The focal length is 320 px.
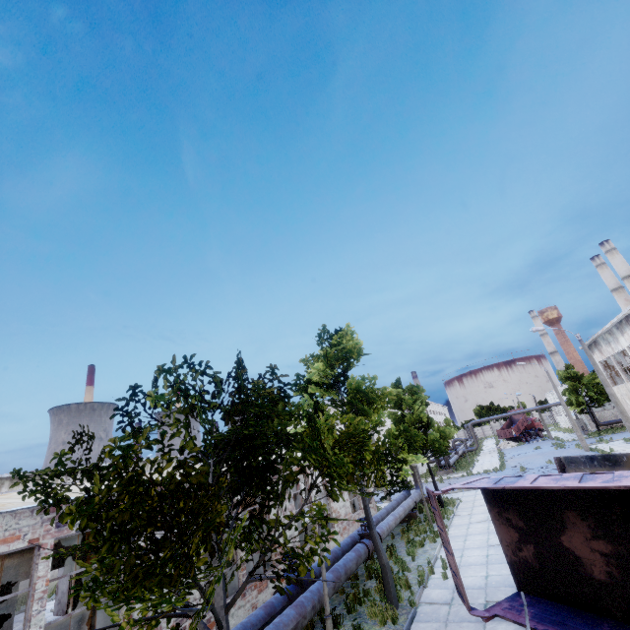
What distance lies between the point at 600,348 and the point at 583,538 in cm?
3163

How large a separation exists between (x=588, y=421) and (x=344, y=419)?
58771 mm

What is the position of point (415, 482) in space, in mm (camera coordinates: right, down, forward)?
(7582, 12613, 23672)

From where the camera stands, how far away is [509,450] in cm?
5019

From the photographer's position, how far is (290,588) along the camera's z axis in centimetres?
998

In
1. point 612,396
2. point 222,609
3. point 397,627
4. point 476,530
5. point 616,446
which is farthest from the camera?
point 616,446

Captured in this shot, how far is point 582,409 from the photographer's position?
4600 centimetres

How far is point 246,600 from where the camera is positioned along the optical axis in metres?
10.9

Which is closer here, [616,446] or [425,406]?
[425,406]

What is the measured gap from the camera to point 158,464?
3.64 m

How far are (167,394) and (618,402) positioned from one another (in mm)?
26365

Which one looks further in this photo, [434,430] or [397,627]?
[434,430]

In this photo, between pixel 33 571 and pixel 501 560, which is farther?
pixel 501 560

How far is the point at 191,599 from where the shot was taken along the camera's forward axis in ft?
30.7

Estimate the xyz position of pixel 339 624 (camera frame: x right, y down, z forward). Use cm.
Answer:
(74, 949, 966)

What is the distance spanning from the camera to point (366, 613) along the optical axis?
33.1 ft

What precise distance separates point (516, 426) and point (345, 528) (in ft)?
173

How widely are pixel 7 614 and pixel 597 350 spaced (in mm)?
45734

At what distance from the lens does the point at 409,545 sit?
46.9 feet

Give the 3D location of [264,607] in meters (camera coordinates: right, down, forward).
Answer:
(-1.43, 8.27, 8.90)

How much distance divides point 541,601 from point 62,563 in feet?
70.4

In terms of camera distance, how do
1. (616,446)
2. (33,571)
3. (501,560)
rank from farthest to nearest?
(616,446) → (501,560) → (33,571)

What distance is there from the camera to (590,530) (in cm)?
760
